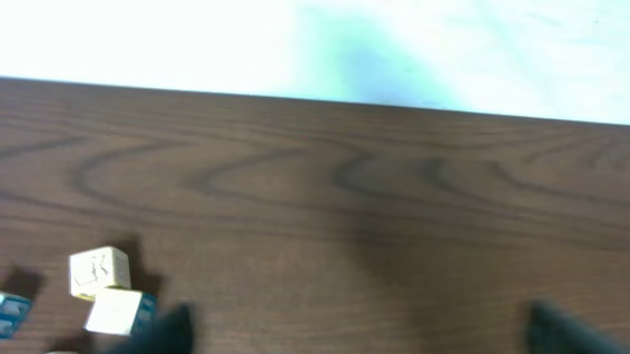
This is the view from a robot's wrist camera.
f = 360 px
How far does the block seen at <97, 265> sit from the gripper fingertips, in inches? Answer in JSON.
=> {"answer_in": 10.2}
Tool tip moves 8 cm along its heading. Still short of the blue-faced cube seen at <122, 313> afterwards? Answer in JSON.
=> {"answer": true}
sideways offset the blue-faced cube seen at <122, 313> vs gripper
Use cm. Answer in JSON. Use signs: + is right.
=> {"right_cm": -16.6}
